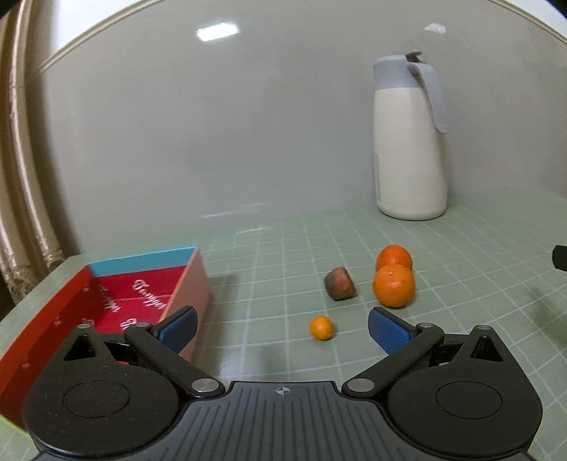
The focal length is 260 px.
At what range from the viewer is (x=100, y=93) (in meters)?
0.412

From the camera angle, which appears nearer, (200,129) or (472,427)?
(472,427)

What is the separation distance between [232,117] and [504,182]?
2.106ft

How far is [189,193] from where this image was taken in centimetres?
50.5

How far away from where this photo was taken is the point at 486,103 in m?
0.398

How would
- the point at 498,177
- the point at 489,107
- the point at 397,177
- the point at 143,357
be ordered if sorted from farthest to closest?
1. the point at 498,177
2. the point at 489,107
3. the point at 397,177
4. the point at 143,357

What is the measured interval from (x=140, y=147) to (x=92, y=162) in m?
0.145

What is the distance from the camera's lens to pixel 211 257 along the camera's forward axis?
0.381 metres

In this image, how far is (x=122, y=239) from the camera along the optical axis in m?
0.549

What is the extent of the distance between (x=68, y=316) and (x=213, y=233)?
11.80 inches

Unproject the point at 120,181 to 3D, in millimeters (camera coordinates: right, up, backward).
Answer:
(-356, 139, -494)

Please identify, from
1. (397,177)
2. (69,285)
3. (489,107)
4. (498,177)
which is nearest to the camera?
(69,285)

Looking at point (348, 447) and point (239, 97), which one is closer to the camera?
point (348, 447)

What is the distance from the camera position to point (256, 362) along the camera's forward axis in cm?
19.3

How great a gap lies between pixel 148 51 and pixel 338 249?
532mm

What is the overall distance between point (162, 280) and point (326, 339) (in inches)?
7.78

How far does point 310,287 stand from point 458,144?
0.462 meters

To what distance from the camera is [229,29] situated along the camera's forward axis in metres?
0.373

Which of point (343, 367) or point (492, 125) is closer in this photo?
point (343, 367)

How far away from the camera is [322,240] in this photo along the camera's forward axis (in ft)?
1.237

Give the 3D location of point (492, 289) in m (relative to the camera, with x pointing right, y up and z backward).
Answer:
(0.214, -0.046, -0.205)

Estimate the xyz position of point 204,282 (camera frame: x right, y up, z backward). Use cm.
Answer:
(-8.3, -4.1, -27.3)

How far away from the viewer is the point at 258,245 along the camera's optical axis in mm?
397
